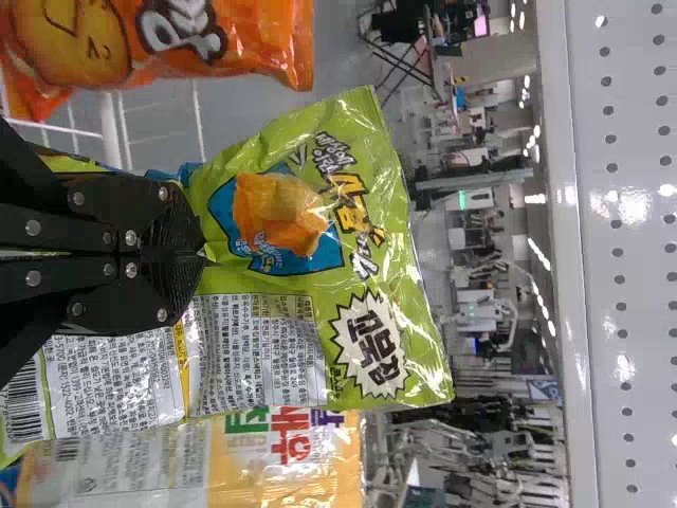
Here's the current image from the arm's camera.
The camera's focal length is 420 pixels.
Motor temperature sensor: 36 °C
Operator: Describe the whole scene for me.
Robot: A black gripper is holding a snack bag with Korean writing on it, with other colourful snack bags nearby. The view is turned on its side, with a white panel full of small holes along the right. Behind the bags is a large, brightly lit room crowded with equipment.
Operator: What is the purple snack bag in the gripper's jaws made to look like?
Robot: The bag in the jaws is green, not purple.
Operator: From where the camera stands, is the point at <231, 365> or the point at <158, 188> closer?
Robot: the point at <158, 188>
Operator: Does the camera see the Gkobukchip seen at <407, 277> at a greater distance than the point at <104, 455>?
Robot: no
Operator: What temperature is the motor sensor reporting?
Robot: 36 °C
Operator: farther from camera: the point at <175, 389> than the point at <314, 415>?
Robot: no
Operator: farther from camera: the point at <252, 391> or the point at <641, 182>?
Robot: the point at <641, 182>
